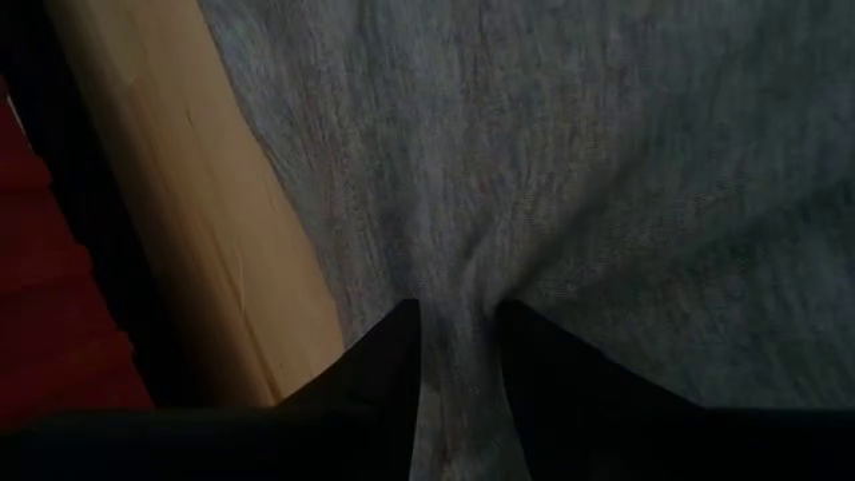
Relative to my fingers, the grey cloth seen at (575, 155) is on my right.
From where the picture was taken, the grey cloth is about 0.097 m away.
